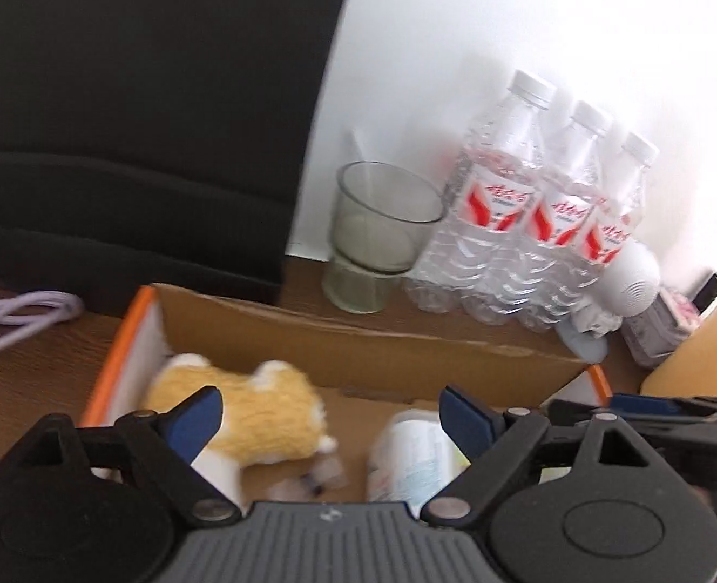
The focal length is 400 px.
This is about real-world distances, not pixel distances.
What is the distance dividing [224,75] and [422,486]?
0.730 feet

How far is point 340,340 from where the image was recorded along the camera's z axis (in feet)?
0.81

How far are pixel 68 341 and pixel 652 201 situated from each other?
562 millimetres

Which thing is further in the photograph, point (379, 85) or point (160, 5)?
point (379, 85)

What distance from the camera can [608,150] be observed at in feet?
0.94

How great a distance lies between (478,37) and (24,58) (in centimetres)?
30.5

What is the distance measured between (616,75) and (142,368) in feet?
1.38

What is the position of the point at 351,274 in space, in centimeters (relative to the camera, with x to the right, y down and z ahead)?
(-0.5, -1.3, 32.3)

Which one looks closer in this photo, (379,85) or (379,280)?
(379,85)

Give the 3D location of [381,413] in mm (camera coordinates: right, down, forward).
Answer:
(18, 88, 282)

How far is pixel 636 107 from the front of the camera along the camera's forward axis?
0.903 ft

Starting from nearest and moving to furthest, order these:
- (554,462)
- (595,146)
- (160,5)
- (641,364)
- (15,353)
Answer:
(554,462)
(160,5)
(15,353)
(595,146)
(641,364)

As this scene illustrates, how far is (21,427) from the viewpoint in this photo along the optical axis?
18.4 centimetres

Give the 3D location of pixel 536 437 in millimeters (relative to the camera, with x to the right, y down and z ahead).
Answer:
(42, 34, 83)

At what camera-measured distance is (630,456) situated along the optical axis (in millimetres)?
73

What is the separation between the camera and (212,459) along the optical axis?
180 millimetres

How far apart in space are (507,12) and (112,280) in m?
0.35

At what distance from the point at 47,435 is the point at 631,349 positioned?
571 mm

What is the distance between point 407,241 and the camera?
0.963 ft

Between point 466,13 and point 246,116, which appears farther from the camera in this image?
point 466,13

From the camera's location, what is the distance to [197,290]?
0.26 metres

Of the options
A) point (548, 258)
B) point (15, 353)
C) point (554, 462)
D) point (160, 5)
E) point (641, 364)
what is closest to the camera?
point (554, 462)

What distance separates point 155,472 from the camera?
0.07 meters
